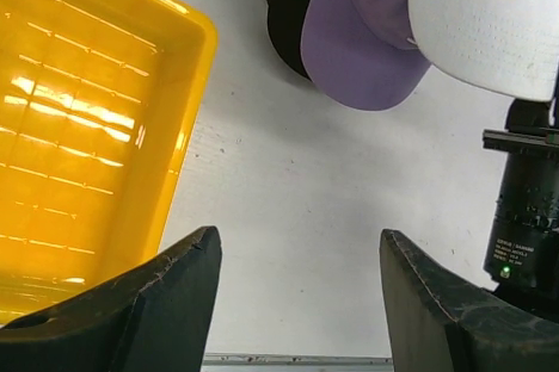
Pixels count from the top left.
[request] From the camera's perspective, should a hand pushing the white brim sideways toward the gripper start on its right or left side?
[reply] right
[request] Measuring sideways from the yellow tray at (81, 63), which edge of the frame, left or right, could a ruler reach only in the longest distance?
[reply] right
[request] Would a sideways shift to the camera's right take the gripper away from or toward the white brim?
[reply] toward
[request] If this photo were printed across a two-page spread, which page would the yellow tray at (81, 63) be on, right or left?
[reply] left
